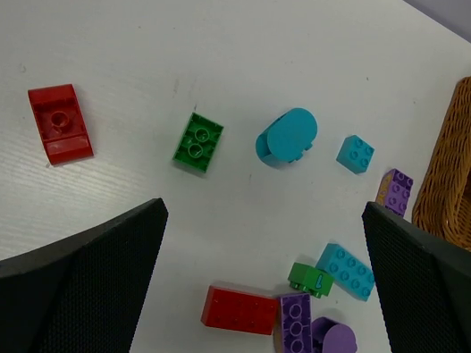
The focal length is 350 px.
> From the camera's view, which of the two is not the leftmost: the purple lego at (292, 331) or the red lego at (60, 122)?
Options: the red lego | the purple lego
the purple lego
> In a copy of this image mirrored left-to-right, is the green lego at (195, 149) to the left or right of the purple lego at (292, 331)?
Options: left | right
right
> If the gripper ignored the item closer to the image's bottom edge, which of the purple lego at (292, 331) or the green lego at (195, 149) would it pick?
Options: the green lego | the purple lego
the green lego
> A horizontal scan of the image sees the green lego at (195, 149) before the red lego at (60, 122). At which edge, right or left, does the scan finish?
Options: right | left
left
